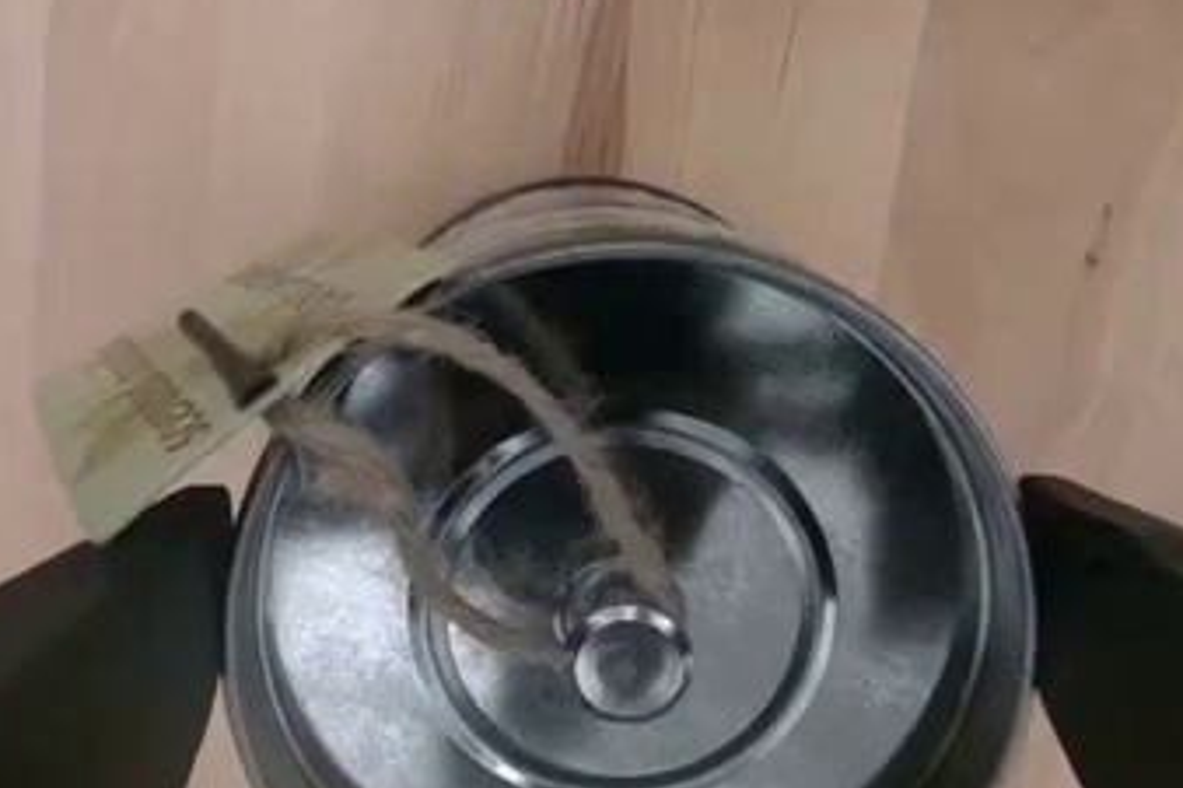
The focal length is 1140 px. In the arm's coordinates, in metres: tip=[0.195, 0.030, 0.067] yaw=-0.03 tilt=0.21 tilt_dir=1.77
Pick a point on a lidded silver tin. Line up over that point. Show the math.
Lidded silver tin: pixel (631, 614)
Going straight down, the gripper lands at: (628, 531)
Gap right in the image: about 0.000 m
Gap up in the image: about -0.005 m
Image right, in the arm's axes = (cos(yaw), sin(yaw)) = (cos(-0.03), sin(-0.03)) = (1.000, -0.030)
Image up, in the arm's axes = (-sin(yaw), cos(yaw)) = (0.030, 1.000)
Move = gap right * image right + gap up * image up = 0.000 * (1.000, -0.030) + (-0.005) * (0.030, 1.000) = (0.000, -0.005) m
New position = tip + move = (0.195, 0.030) + (0.000, -0.005) = (0.195, 0.025) m
Length of the move = sqrt(0.000^2 + (-0.005)^2) = 0.005 m
Lined up before the move (within 0.02 m)? 0.005 < 0.02, so yes
